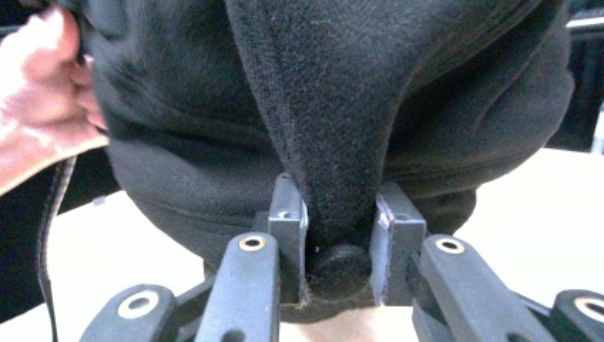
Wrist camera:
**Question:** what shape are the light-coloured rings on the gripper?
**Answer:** they're round, like little circles.

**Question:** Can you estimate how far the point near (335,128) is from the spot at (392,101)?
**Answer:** About 14 mm

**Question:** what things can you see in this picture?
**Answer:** dark fabric, gripper jaws, a hand, a white surface

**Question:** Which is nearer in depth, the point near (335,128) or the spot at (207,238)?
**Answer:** The point near (335,128)

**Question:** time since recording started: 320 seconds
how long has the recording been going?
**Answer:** it's been going for 320 seconds.

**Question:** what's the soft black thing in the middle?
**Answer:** it's a piece of dark fabric, maybe a garment.

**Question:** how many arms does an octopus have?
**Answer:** an octopus has eight arms.

